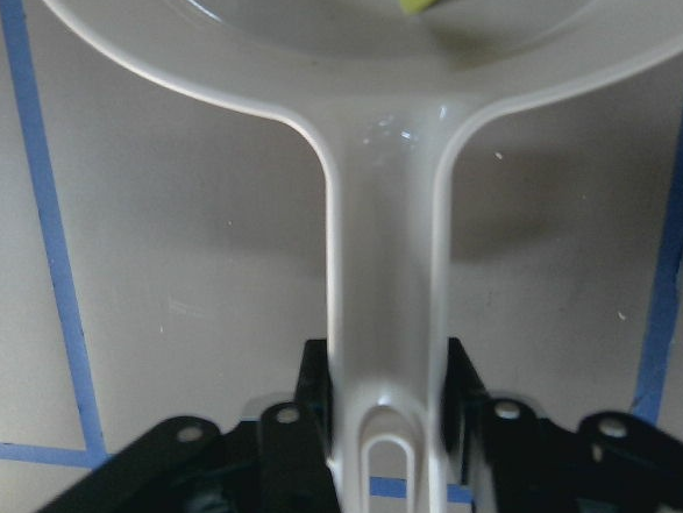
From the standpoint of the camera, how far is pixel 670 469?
0.296 ft

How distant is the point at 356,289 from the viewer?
0.495 ft

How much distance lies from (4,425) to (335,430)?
7.92 inches

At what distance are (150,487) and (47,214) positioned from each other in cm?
16.8

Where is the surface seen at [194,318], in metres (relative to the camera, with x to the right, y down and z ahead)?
(-0.061, 0.026, 0.228)

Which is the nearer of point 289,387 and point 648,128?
point 648,128

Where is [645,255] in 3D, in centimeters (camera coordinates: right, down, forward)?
(10.8, 0.0, 19.3)

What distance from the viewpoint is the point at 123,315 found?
9.16 inches

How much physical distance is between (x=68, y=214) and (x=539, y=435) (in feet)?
0.645

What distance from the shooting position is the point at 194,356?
23.4 cm

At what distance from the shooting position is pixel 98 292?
9.08 inches

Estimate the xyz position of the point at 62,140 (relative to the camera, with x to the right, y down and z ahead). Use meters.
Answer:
(-0.108, -0.045, 0.211)

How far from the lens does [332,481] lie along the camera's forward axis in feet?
0.265

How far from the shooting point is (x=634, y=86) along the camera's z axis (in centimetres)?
17.6

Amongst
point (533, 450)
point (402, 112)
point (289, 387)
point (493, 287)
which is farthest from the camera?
point (289, 387)

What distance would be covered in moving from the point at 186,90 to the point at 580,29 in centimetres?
12.0

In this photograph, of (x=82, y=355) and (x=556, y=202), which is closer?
(x=556, y=202)

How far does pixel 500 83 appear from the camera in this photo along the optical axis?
0.165 m

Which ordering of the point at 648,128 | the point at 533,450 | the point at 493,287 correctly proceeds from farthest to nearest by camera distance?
the point at 493,287 > the point at 648,128 > the point at 533,450

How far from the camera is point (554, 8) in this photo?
0.554 ft

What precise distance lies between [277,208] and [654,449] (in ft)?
0.480

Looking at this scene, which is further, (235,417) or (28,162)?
(235,417)

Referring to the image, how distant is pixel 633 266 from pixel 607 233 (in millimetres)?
16
